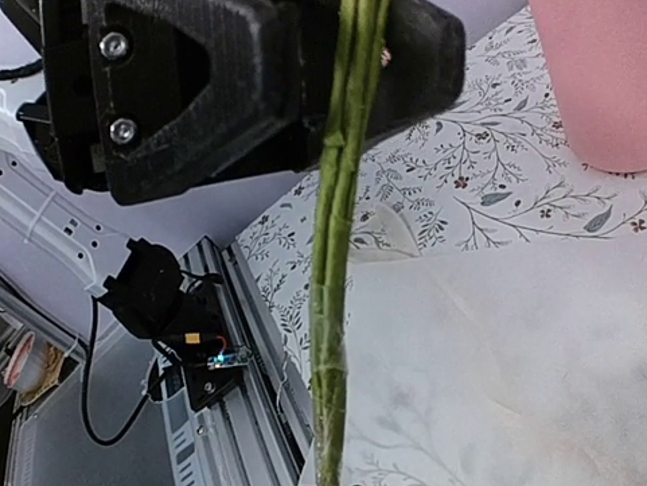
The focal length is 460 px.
> Find out if the point at column 588, row 177 is farther than 20 centimetres from the camera
Reply YES or NO.
YES
> the depth at the point at column 521, row 24? Answer in centimetres.
61.1
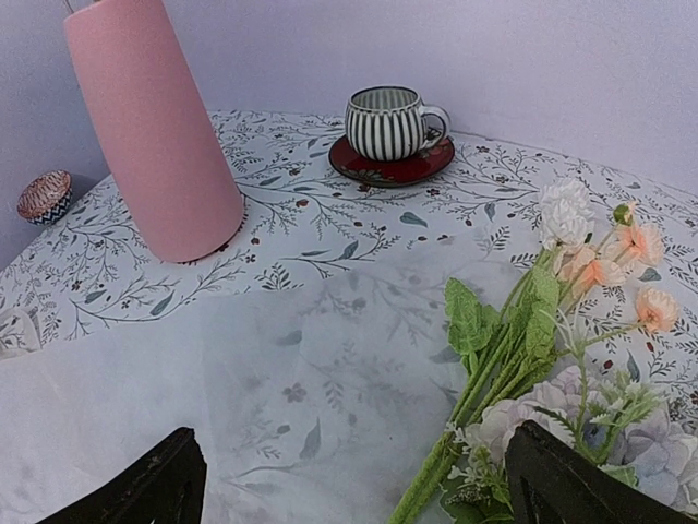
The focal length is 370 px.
> Find out if the point at column 648, row 190 is farther than 20 centimetres from the camera
Reply YES or NO.
YES
> the depth at the point at column 536, row 273? Answer in centimetres.
23.2
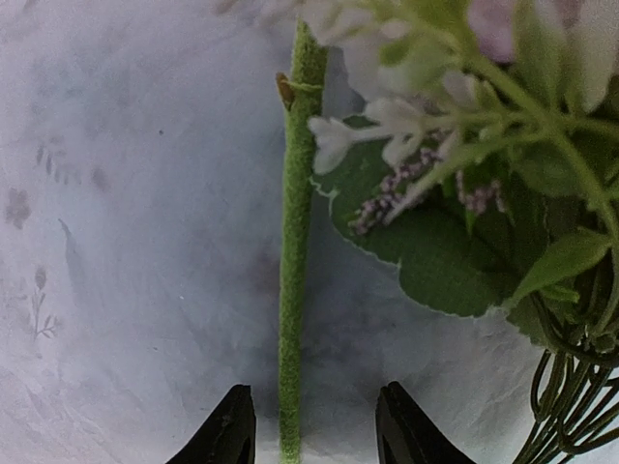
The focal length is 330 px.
> Find out if the point at column 314, row 303 is farther than 15 centimetres from the camera
Reply YES or NO.
NO
> the depth at the point at column 350, row 377? Answer in centimetres.
9.3
